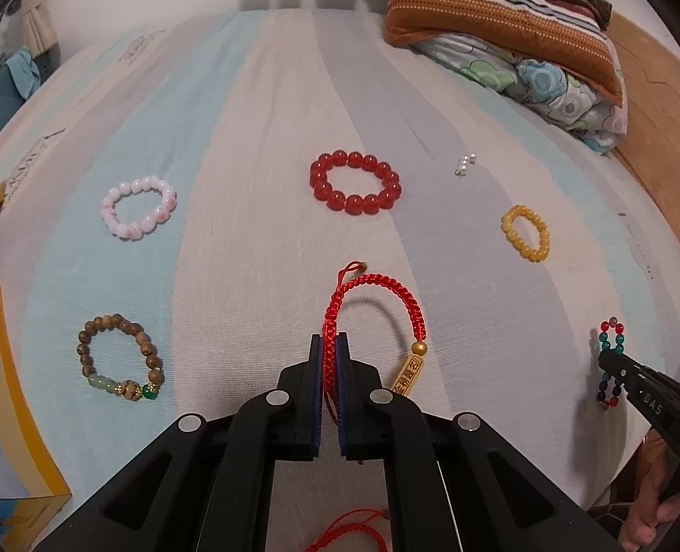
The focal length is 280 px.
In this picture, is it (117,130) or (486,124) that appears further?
(486,124)

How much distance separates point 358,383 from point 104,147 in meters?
0.40

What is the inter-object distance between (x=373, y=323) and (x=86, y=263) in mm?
233

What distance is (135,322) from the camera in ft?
0.48

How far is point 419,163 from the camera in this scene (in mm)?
272

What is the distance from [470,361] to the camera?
17.5 centimetres

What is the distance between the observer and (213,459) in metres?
0.06

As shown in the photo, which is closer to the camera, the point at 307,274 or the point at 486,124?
the point at 307,274

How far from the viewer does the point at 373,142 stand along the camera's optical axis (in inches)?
11.01

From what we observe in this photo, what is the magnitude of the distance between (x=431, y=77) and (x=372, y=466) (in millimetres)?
648

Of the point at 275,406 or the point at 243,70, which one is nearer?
the point at 275,406

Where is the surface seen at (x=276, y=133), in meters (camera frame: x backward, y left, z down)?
(-0.266, 0.066, -0.152)

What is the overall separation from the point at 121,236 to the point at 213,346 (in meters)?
0.13

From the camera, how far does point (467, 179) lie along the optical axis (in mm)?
274

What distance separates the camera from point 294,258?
0.628 feet

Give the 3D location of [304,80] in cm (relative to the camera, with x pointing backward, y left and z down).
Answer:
(-35.8, 5.2, -30.4)

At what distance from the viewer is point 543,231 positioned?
25.2cm
